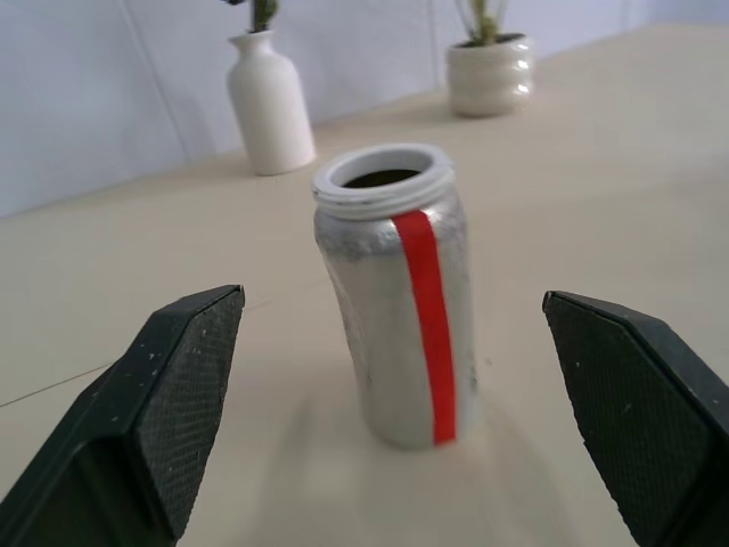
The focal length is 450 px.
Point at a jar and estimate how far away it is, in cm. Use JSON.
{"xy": [399, 308], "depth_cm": 14.4}
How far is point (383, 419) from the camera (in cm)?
17.5
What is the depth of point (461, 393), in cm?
16.8
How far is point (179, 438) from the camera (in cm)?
6.7
